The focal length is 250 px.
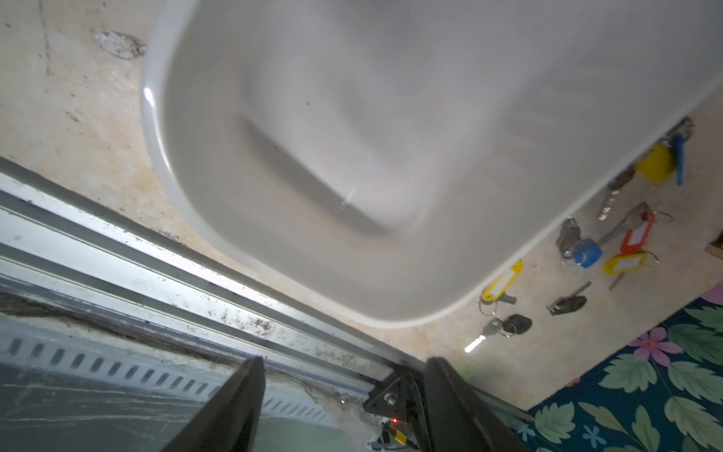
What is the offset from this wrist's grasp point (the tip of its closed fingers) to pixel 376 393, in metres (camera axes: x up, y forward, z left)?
(-0.126, 0.189, -0.026)

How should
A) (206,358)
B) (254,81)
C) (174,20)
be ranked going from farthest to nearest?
(206,358), (254,81), (174,20)

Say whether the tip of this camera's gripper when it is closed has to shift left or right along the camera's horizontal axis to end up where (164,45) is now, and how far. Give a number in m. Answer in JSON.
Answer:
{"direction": "left", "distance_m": 0.048}

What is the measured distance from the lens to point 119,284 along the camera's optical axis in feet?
0.53

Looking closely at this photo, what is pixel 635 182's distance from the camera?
227mm

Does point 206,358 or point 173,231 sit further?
point 206,358

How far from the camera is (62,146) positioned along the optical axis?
0.12 meters

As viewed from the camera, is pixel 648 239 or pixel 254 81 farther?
pixel 648 239

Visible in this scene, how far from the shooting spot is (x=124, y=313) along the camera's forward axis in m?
0.17

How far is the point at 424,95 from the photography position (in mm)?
144

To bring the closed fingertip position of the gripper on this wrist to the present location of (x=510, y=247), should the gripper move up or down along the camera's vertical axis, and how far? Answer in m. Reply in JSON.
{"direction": "up", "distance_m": 0.040}

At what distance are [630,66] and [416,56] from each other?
0.348ft

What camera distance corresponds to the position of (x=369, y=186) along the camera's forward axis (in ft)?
0.54

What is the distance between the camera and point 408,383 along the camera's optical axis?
0.888ft

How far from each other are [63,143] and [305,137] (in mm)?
114

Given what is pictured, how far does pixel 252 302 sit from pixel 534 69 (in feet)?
0.78

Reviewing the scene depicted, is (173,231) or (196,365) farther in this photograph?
(196,365)

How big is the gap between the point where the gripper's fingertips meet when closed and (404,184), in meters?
0.11

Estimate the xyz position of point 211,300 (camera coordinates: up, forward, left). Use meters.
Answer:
(-0.050, 0.183, 0.102)

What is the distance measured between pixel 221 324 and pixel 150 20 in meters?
0.18

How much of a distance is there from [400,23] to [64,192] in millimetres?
189

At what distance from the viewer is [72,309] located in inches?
6.16

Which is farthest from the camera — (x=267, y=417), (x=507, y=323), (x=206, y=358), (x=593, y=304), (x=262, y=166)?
(x=593, y=304)

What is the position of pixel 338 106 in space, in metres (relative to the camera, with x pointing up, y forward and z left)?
(0.061, 0.137, 0.008)

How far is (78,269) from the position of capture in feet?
0.49

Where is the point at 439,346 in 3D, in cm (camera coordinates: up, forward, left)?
(-12.6, 28.3, -9.6)

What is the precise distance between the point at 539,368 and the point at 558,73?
0.41 meters
